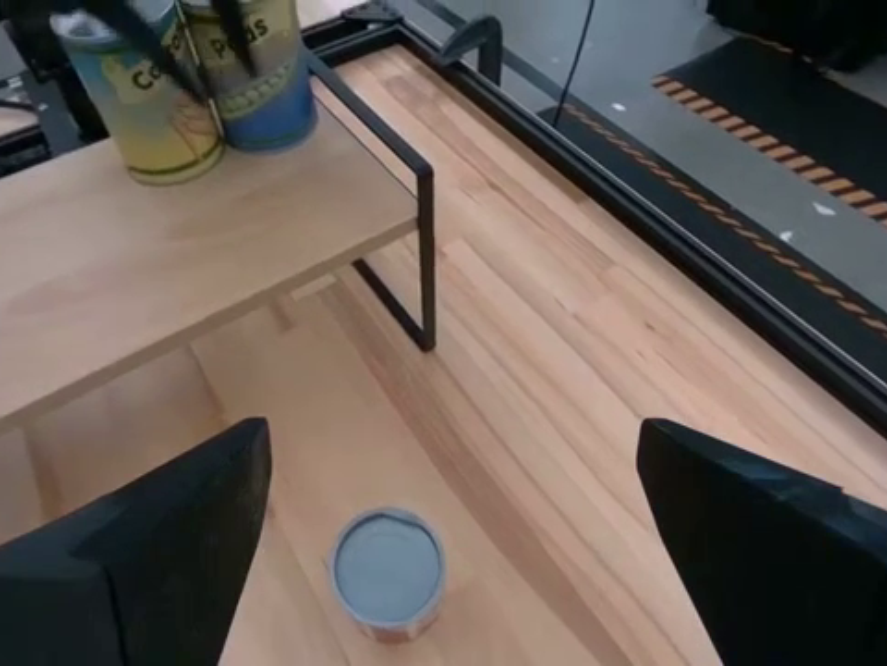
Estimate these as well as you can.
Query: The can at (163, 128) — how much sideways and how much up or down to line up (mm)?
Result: 159 left, 46 up
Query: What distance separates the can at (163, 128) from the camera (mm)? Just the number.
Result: 364
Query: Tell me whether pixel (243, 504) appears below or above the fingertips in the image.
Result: below
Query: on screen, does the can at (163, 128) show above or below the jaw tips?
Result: above
